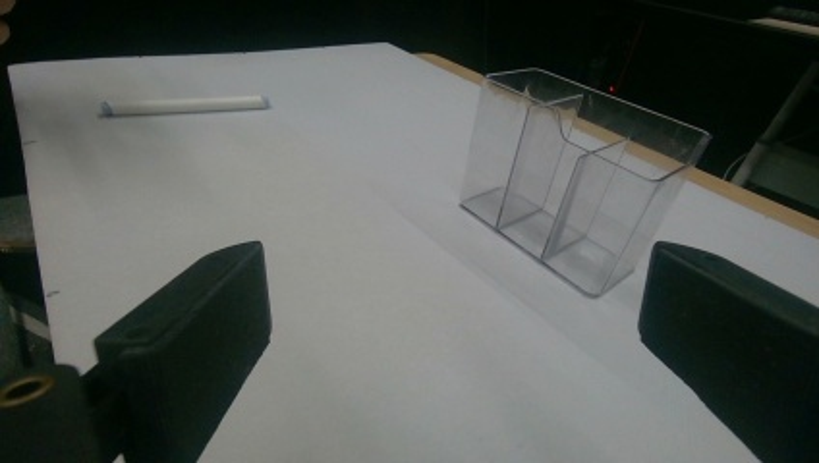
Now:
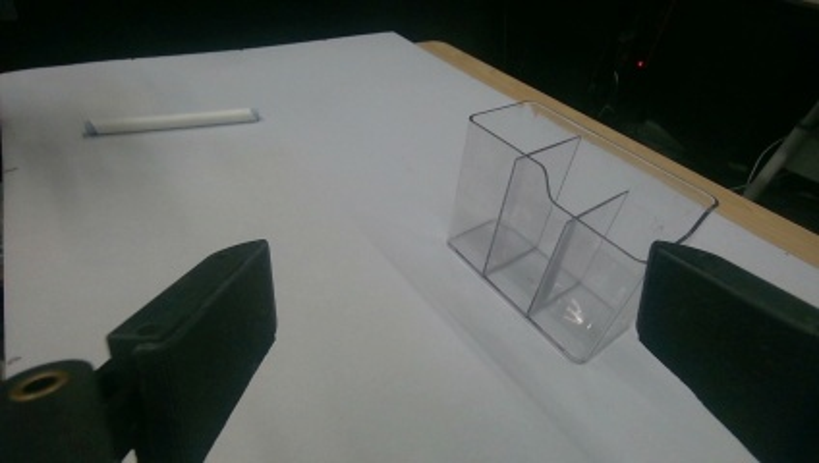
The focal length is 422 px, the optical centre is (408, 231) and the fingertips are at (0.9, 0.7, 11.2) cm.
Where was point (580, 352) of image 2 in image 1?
[593, 288]
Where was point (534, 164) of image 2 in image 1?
[546, 109]
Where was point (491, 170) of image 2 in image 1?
[504, 123]
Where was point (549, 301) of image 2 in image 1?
[560, 249]
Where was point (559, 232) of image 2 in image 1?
[571, 171]
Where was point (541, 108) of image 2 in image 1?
[547, 72]
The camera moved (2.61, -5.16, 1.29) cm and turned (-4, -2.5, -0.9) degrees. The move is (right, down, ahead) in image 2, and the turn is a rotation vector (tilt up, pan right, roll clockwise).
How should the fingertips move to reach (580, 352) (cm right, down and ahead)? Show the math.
In image 1: (593, 288)
Lens distortion: small
Corrected for the turn = (593, 288) rotated by (4, 2.5, 0.9) degrees = (613, 262)
Parallax in y = 262 - 352 = -90 px
Pixels from centre = 262 - 231 = 31 px
Depth = (focal length * move down - pixels from centre * move ahead) / parallax = (422 * (-5.16) - 31 * 1.29) / (-90) = (-2177.52 - 39.99) / (-90) = -2217.51 / (-90) = 24.6 cm
Right of the camera = (x - centre x) * depth / focal length = (580 - 408) * 24.6 / 422 = 10.0 cm
Down from the camera = (y - centre y) * depth / focal length = (352 - 231) * 24.6 / 422 = 7.1 cm
From the fingertips = (right, down, depth) - fingertips = (10.0, 7.1, 24.6) - (0.9, 0.7, 11.2) = (9.1, 6.4, 13.4) cm
Would closing now pinch that exact spot? no
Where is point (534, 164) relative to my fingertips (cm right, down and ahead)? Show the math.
In image 1: (546, 109)
Lens distortion: small
Corrected for the turn = (546, 109) rotated by (4, 2.5, 0.9) degrees = (572, 77)
Parallax in y = 77 - 164 = -87 px
Pixels from centre = 77 - 231 = -154 px
Depth = (focal length * move down - pixels from centre * move ahead) / parallax = (422 * (-5.16) - (-154) * 1.29) / (-87) = (-2177.52 - (-198.66)) / (-87) = -1978.86 / (-87) = 22.7 cm
Right of the camera = (x - centre x) * depth / focal length = (534 - 408) * 22.7 / 422 = 6.8 cm
Down from the camera = (y - centre y) * depth / focal length = (164 - 231) * 22.7 / 422 = -3.6 cm
From the fingertips = (right, down, depth) - fingertips = (6.8, -3.6, 22.7) - (0.9, 0.7, 11.2) = (5.9, -4.3, 11.5) cm
Would closing now pinch that exact spot? no
